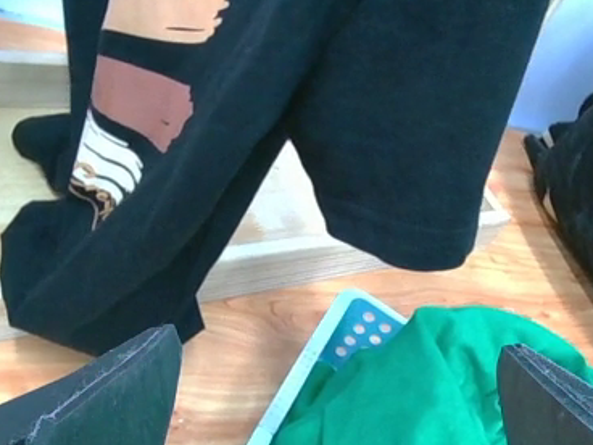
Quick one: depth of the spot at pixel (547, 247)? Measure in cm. 76.0cm
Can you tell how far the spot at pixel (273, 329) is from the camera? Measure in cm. 51.5cm
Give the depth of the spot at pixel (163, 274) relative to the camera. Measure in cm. 35.2cm
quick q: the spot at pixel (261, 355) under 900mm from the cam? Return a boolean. true
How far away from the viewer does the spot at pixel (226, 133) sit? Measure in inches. 10.5in
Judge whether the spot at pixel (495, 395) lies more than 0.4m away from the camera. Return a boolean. false
